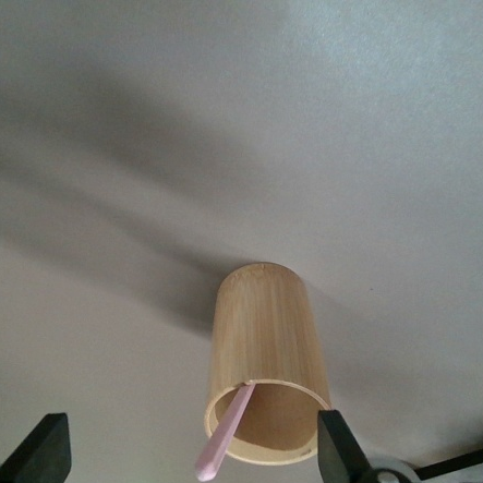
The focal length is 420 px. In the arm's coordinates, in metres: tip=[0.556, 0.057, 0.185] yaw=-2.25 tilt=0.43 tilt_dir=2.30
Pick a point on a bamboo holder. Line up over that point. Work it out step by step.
Bamboo holder: at (266, 365)
Going straight down, the gripper lands at: (222, 217)
Offset right in the image ≈ 0.030 m
Offset up in the image ≈ -0.042 m
Image right, in the arm's axes = (cos(yaw), sin(yaw)) = (cos(-2.25), sin(-2.25)) = (-0.628, -0.778)
Image up, in the arm's axes = (-sin(yaw), cos(yaw)) = (0.778, -0.628)
Move = offset right × image right + offset up × image up = 0.030 × (-0.628, -0.778) + (-0.042) × (0.778, -0.628) = (-0.052, 0.003) m
New position = tip + move = (0.556, 0.057) + (-0.052, 0.003) = (0.504, 0.060) m
Length of the move = √((-0.052)² + 0.003²) = 0.052 m
Lined up before moving (within 0.02 m)? 0.052 ≥ 0.02, so no
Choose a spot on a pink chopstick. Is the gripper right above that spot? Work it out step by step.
Pink chopstick: at (226, 435)
Going straight down, the gripper lands at: (222, 217)
Offset right in the image ≈ 0.011 m
Offset up in the image ≈ -0.027 m
Image right, in the arm's axes = (cos(yaw), sin(yaw)) = (cos(-2.25), sin(-2.25)) = (-0.628, -0.778)
Image up, in the arm's axes = (-sin(yaw), cos(yaw)) = (0.778, -0.628)
Move = offset right × image right + offset up × image up = 0.011 × (-0.628, -0.778) + (-0.027) × (0.778, -0.628) = (-0.028, 0.008) m
New position = tip + move = (0.556, 0.057) + (-0.028, 0.008) = (0.528, 0.065) m
Length of the move = √((-0.028)² + 0.008²) = 0.029 m
Lined up (within 0.02 m)? 0.029 ≥ 0.02, so no
